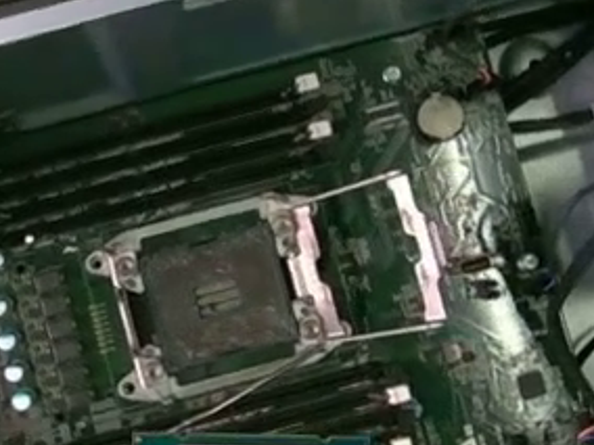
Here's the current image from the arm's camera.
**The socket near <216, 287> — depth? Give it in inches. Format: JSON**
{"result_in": 14.0}

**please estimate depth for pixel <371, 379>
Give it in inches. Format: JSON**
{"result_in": 14.1}

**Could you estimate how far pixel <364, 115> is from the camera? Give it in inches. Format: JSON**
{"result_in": 14.6}

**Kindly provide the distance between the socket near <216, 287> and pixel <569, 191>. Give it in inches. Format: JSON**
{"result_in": 6.6}

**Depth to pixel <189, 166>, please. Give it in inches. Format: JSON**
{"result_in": 14.1}

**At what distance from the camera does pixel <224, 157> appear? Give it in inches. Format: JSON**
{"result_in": 14.2}

